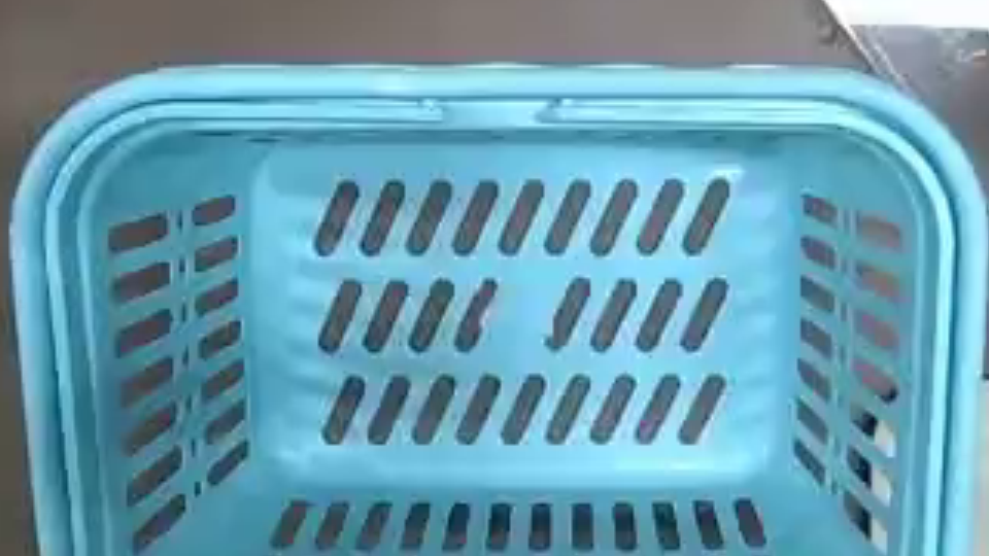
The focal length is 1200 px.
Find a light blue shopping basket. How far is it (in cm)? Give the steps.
Pixel: (508, 109)
Edge pixels: (23, 403), (981, 403)
Size in the image = 981 − 23 = 958 px
Real size ≈ 32.1 cm
Depth = focal length × real size / size in the image = 1200 × 32.1 / 958 = 40.2 cm
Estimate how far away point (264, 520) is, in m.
0.54
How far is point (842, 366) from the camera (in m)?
0.50
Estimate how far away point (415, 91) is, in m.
0.38
